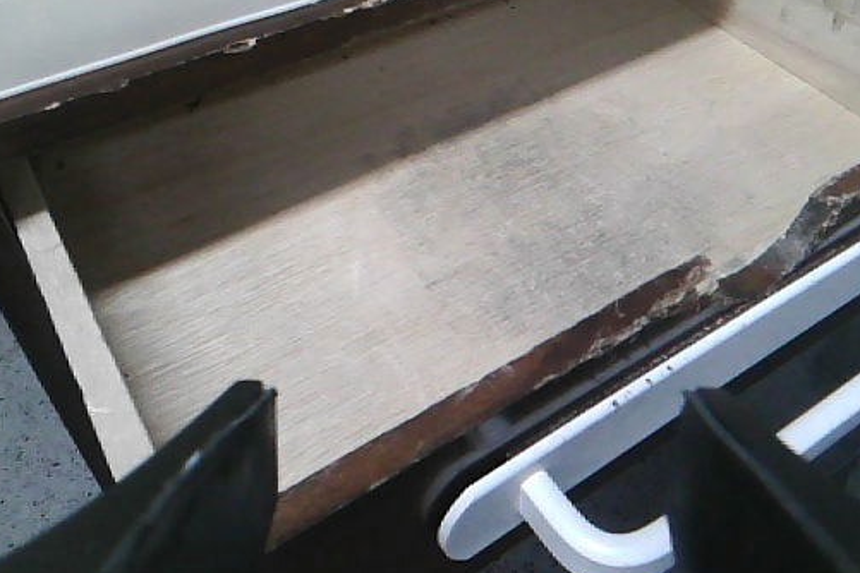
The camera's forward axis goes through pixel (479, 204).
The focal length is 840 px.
Prompt: What would the camera-frame (x forward, y left, z up) coordinates of the white handle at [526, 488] be, in inches, if you shifted the origin to the gripper's fingertips?
Response: (3.0, -0.4, -1.2)

